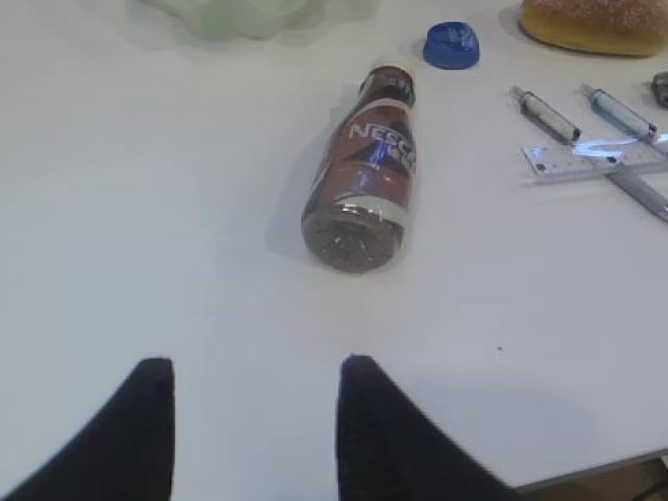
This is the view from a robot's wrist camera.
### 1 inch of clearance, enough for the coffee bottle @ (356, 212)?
No

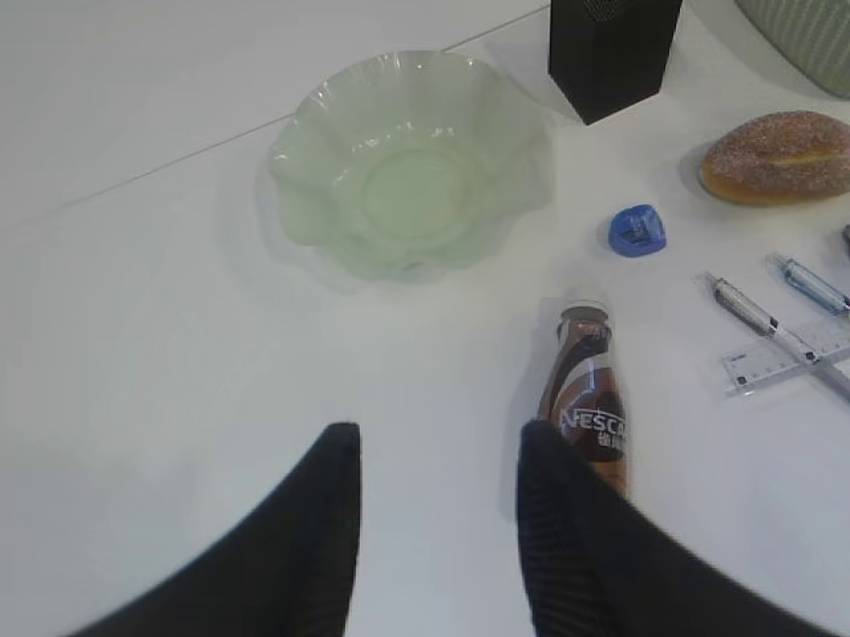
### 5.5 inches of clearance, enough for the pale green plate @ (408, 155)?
No

